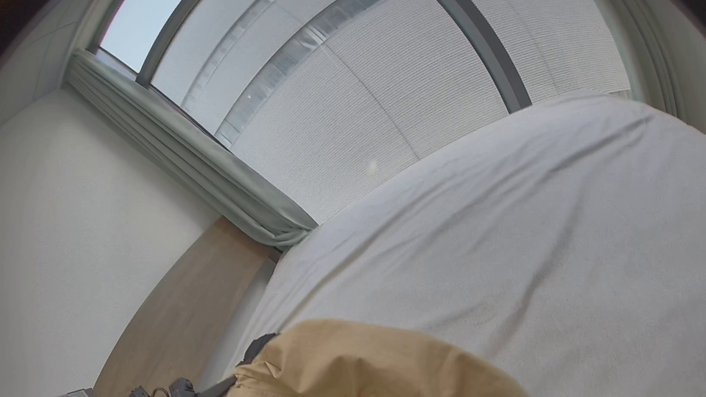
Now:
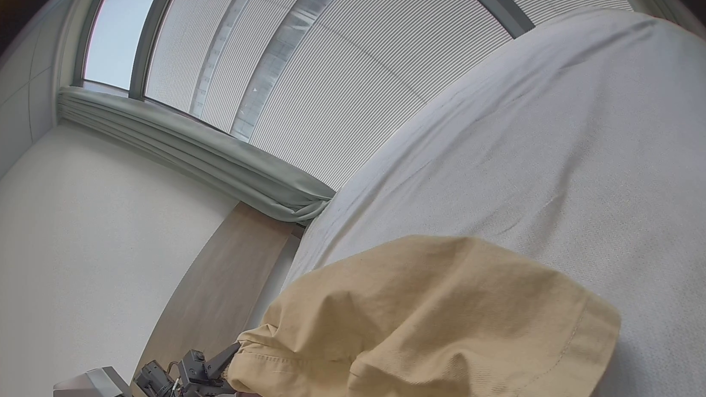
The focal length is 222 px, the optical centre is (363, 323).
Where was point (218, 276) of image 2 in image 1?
[191, 291]
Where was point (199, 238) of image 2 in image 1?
[177, 247]
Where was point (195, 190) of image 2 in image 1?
[179, 195]
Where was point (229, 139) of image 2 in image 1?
[224, 152]
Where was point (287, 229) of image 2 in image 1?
[264, 252]
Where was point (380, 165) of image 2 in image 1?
[368, 215]
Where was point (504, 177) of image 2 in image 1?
[484, 276]
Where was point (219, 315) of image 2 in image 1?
[188, 332]
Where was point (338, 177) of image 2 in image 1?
[321, 209]
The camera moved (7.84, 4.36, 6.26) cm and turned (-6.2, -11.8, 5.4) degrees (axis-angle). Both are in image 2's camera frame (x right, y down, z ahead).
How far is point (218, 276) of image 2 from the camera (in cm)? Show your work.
Match in image 1: (191, 291)
Lens distortion: too large to triangulate
Estimated depth ≈ 99.1 cm
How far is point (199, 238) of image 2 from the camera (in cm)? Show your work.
Match in image 1: (177, 247)
Lens distortion: too large to triangulate
Estimated depth ≈ 100.5 cm
